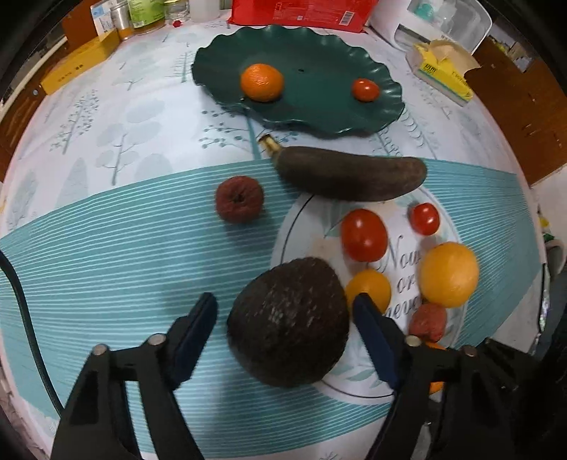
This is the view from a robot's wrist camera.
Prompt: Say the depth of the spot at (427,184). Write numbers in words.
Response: eighteen centimetres

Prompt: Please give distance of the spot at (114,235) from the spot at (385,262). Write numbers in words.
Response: twenty-one centimetres

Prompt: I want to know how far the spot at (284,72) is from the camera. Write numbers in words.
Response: nineteen centimetres

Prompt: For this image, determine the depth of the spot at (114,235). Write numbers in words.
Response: thirteen centimetres

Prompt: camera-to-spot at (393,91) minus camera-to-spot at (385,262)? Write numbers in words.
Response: four centimetres

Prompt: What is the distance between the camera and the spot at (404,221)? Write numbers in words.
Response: seventeen centimetres

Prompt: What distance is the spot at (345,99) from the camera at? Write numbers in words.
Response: nineteen centimetres

